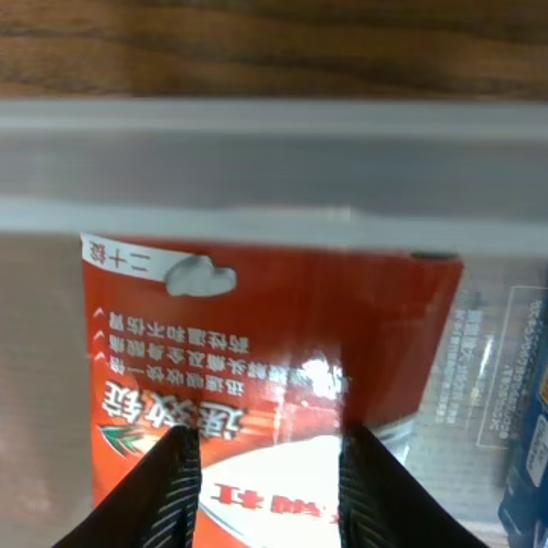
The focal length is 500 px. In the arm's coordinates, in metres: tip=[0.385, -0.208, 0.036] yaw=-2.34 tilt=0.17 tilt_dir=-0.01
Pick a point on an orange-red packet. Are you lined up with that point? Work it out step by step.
Orange-red packet: pixel (261, 343)
Going straight down, the gripper lands at: (253, 436)
Gap right in the picture ≈ 0.001 m
Gap up in the picture ≈ 0.022 m
Picture right, in the arm's axes = (cos(yaw), sin(yaw)) = (cos(-2.34), sin(-2.34)) = (-0.696, -0.718)
Picture up, in the arm's axes = (-sin(yaw), cos(yaw)) = (0.718, -0.696)
Move = gap right * picture right + gap up * picture up = 0.001 * (-0.696, -0.718) + 0.022 * (0.718, -0.696) = (0.015, -0.016) m
Goal = tip + move = (0.385, -0.208) + (0.015, -0.016) = (0.400, -0.224) m
Length of the move = sqrt(0.015^2 + (-0.016)^2) = 0.022 m
Lined up (within 0.02 m)? 0.022 >= 0.02, so no
